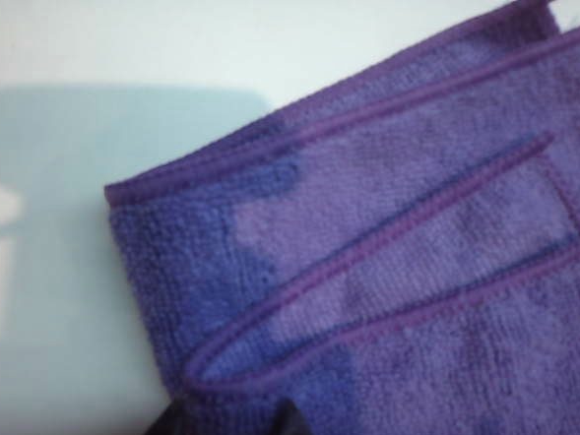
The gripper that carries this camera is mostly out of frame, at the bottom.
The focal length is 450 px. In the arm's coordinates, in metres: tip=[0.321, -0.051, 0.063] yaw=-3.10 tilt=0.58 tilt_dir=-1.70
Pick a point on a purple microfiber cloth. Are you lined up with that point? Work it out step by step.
Purple microfiber cloth: pixel (363, 258)
Where the gripper would land: (232, 404)
Gap right in the picture ≈ 0.035 m
Gap up in the picture ≈ 0.036 m
Picture right, in the arm's axes = (cos(yaw), sin(yaw)) = (cos(-3.10), sin(-3.10)) = (-0.999, -0.042)
Picture up, in the arm's axes = (-sin(yaw), cos(yaw)) = (0.042, -0.999)
Move = gap right × picture right + gap up × picture up = 0.035 × (-0.999, -0.042) + 0.036 × (0.042, -0.999) = (-0.033, -0.037) m
Goal = tip + move = (0.321, -0.051) + (-0.033, -0.037) = (0.288, -0.088) m
Distance to move = √((-0.033)² + (-0.037)²) = 0.050 m
Lined up (within 0.02 m)? 0.050 ≥ 0.02, so no
